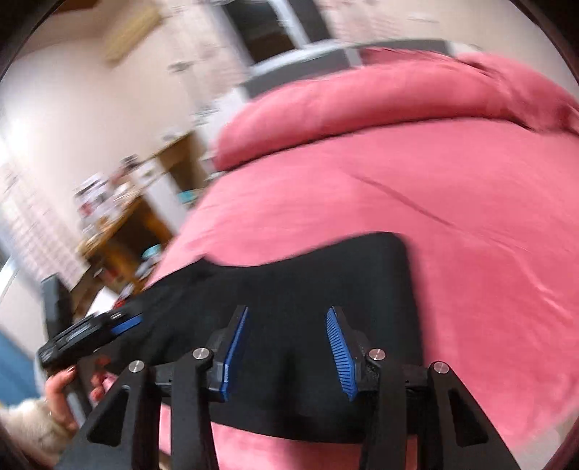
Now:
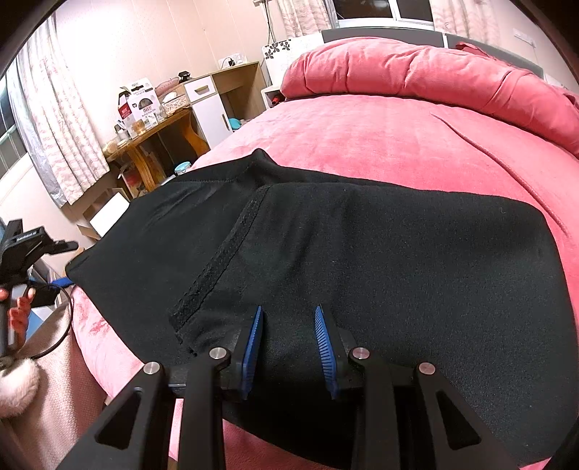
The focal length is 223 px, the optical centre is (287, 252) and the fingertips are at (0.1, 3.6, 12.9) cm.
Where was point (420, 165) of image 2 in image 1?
[318, 228]
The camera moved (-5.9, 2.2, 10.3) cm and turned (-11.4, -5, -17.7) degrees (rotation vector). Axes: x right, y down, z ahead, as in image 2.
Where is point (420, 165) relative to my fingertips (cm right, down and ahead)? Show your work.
In image 1: (318, 228)
Lens distortion: too large to triangulate
Depth: about 20.8 cm
Right of the camera: about 15.3 cm
Down from the camera: about -10.0 cm
From the fingertips = (right, down, depth) - fingertips = (15.3, -10.0, 20.8) - (0.1, 3.6, 12.9) = (15.2, -13.6, 7.9) cm
Between the fingers? no
